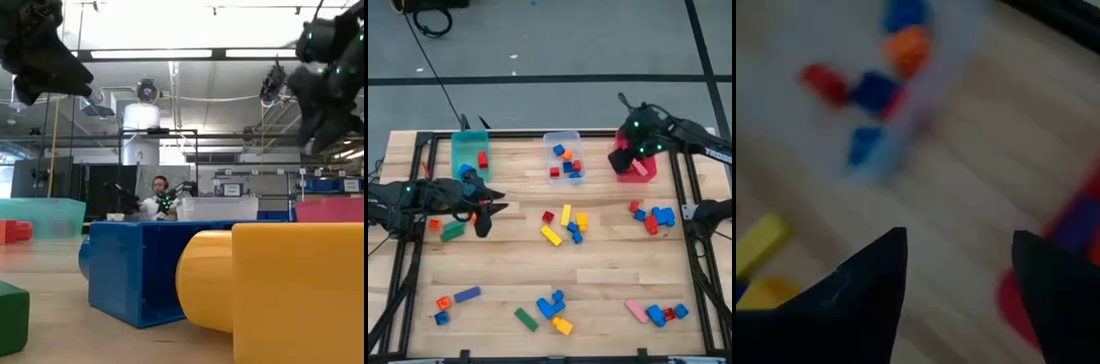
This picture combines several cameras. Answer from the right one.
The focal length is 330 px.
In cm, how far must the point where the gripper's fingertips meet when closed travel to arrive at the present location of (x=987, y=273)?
15.1

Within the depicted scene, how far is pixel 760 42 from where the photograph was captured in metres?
0.343

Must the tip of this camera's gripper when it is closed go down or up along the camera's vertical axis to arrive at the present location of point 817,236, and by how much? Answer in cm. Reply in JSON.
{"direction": "down", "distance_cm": 2.8}

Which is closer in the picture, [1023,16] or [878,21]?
[1023,16]

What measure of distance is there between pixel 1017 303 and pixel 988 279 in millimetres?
49

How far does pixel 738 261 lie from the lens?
0.955 ft

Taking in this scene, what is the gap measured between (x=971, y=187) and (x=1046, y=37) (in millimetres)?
137

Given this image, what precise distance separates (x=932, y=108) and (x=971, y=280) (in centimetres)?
14.3

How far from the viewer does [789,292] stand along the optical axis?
0.916 feet

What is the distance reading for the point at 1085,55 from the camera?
0.250 m

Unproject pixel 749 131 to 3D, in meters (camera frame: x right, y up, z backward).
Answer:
(-0.165, 0.049, -0.328)

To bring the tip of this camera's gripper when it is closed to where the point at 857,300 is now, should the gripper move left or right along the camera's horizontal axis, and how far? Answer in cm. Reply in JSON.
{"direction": "left", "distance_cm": 2.7}

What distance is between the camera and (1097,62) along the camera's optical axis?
0.247 metres

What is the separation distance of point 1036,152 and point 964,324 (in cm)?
14.1

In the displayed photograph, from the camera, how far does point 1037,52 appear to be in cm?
26.1

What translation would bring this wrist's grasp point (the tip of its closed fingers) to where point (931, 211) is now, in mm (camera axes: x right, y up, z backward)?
(-4, -4, -157)

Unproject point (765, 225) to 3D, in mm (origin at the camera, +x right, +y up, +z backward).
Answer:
(-132, -37, -290)

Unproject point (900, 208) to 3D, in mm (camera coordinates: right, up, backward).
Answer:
(-14, -22, -273)

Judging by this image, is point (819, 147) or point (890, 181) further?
point (819, 147)

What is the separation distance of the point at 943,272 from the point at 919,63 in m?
0.168

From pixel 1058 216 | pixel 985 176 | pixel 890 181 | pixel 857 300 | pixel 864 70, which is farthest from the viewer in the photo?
pixel 864 70

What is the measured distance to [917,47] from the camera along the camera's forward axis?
0.840 feet

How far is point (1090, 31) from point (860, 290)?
25.9 cm

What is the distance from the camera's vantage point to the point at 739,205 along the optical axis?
0.318m

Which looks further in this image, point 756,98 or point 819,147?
point 756,98

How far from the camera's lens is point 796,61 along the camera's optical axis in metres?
0.326

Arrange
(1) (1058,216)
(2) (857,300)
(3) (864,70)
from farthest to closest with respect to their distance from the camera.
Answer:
(3) (864,70), (1) (1058,216), (2) (857,300)
